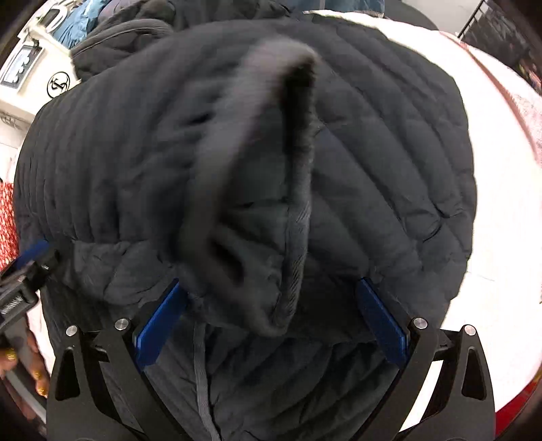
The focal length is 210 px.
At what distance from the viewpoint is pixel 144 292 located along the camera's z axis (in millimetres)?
111

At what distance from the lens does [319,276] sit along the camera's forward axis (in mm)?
115

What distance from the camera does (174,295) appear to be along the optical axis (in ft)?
0.310

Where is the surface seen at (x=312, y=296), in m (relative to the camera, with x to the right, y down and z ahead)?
(0.024, 0.043, 0.113)

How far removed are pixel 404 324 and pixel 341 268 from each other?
0.051 metres

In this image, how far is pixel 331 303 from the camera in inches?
4.39

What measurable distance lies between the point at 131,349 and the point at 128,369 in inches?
0.60

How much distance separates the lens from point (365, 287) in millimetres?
102

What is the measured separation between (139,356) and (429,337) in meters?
0.110

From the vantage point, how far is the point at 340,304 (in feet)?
0.365

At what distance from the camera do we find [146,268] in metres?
0.112

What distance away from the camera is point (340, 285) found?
0.114 metres

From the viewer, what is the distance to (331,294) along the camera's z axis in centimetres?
11.2

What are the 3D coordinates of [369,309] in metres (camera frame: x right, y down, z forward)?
(0.052, 0.047, 0.094)

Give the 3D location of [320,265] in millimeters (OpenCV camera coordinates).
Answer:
(29, 26, 114)
